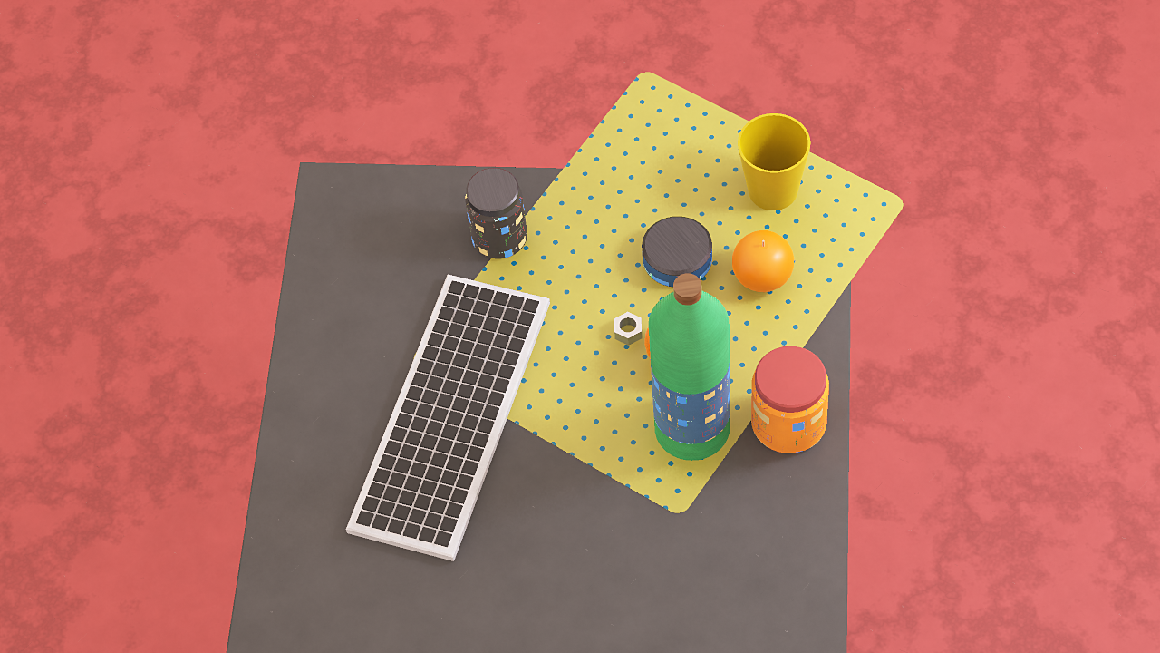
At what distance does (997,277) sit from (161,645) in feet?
4.751

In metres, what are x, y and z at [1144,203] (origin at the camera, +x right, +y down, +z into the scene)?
(0.926, -0.202, 4.068)

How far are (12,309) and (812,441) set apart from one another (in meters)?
1.729

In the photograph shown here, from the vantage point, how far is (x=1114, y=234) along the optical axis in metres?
4.040

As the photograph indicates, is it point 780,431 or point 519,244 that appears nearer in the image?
point 780,431

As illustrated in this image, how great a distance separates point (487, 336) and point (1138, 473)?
4.316 ft

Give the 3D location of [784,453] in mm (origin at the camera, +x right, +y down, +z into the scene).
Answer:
(237, 146, 2868)

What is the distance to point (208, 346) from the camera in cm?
402.4

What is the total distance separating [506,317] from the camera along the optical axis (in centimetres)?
296.3

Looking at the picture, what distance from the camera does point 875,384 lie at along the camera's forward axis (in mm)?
3920

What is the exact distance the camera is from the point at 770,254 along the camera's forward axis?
2.930 metres

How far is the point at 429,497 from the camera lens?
284.3cm

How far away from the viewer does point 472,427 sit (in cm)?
288.8

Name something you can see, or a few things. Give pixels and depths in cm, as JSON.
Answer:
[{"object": "bottle", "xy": [690, 371], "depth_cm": 269.3}, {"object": "jar", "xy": [496, 213], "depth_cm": 294.1}]

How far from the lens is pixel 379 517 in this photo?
2.833 meters

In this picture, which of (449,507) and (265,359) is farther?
(265,359)

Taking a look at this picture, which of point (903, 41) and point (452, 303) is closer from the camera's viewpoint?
point (452, 303)

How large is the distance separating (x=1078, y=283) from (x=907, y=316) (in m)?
0.284
